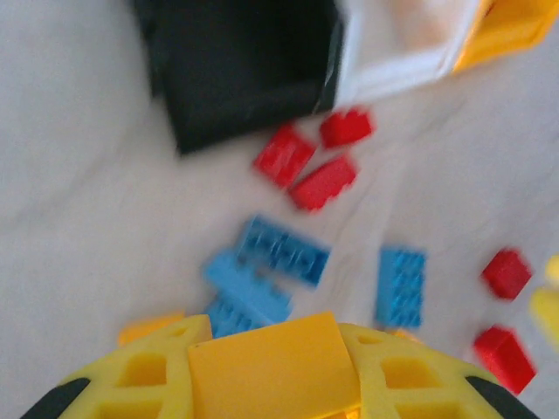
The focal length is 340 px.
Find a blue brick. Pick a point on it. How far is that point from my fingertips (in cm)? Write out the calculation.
Where the fingertips would meet: at (277, 340), depth ≈ 9.3 cm
Blue brick: at (253, 294), depth ≈ 22.5 cm
Forward = object depth − fingertip depth = 22.5 − 9.3 = 13.2 cm
Right of the fingertips ≈ -1.4 cm
Down from the fingertips ≈ 2.0 cm
Straight-line distance = √(forward² + right² + down²) = √(13.2² + (-1.4)² + 2.0²) = 13.4 cm
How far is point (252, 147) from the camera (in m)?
0.27
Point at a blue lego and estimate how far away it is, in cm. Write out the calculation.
Location: (268, 244)
Opposite edges: (243, 234), (325, 266)
Size in the image = √((325 − 243)² + (266 − 234)²) = 88 px
Physical size ≈ 6.6 cm
Distance = focal length × physical size ÷ size in the image = 340 × 6.6 ÷ 88 = 25.5 cm
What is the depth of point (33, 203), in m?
0.22
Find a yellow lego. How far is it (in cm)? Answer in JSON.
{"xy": [142, 326], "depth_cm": 21.9}
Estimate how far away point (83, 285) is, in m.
0.22
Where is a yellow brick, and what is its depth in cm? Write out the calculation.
Location: (288, 370)
Opposite edges: (194, 398), (351, 360)
Size in the image = √((351 − 194)² + (398 − 360)²) = 162 px
Physical size ≈ 3.1 cm
Distance = focal length × physical size ÷ size in the image = 340 × 3.1 ÷ 162 = 6.5 cm
